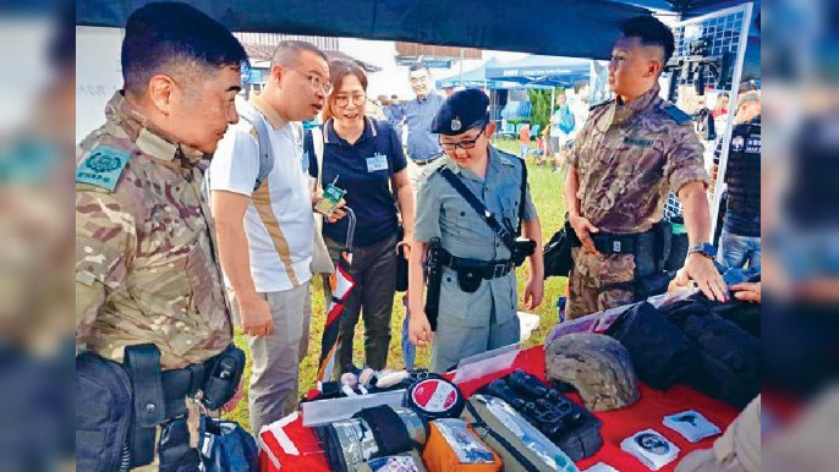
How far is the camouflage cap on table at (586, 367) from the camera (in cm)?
175.5
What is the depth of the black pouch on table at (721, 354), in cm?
174.6
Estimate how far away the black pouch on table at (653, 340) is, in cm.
182.9
